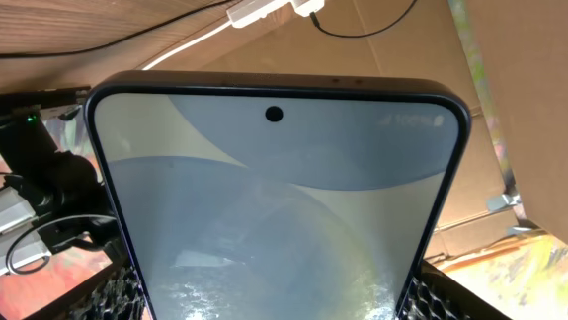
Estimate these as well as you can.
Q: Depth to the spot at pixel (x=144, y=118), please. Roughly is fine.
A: Looks like 6 centimetres.
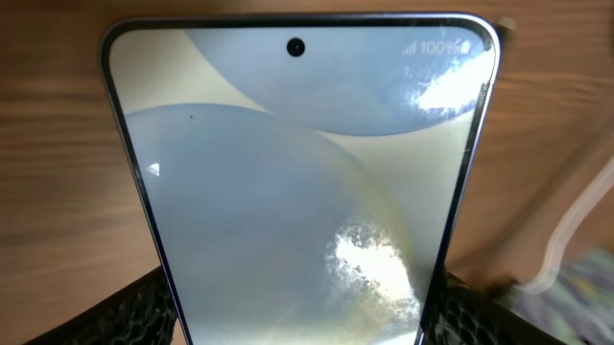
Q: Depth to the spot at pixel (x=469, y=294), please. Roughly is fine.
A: Looks like 8 centimetres.
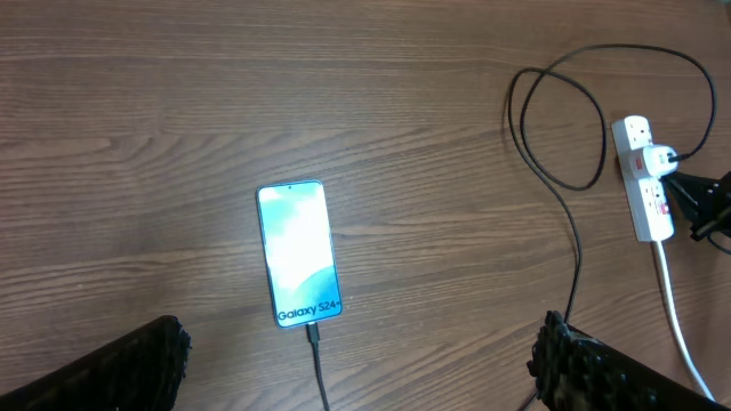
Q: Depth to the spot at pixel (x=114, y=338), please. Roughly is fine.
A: Looks like 36 centimetres.
